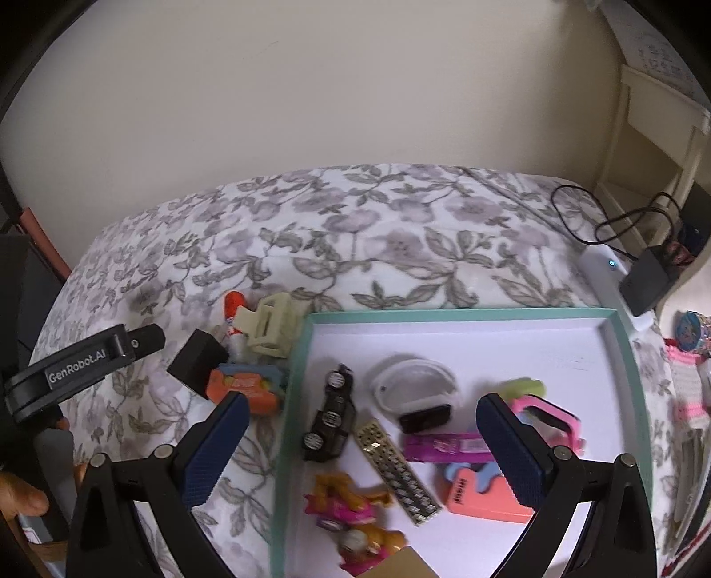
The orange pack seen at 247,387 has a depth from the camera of 20 centimeters.
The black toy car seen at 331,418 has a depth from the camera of 17 centimeters.
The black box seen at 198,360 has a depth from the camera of 20 centimeters.
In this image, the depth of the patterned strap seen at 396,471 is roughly 15 centimeters.
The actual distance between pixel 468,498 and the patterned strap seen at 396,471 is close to 5 centimeters.
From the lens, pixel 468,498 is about 13 centimeters away.
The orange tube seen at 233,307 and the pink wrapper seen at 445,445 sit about 22 centimeters from each other.
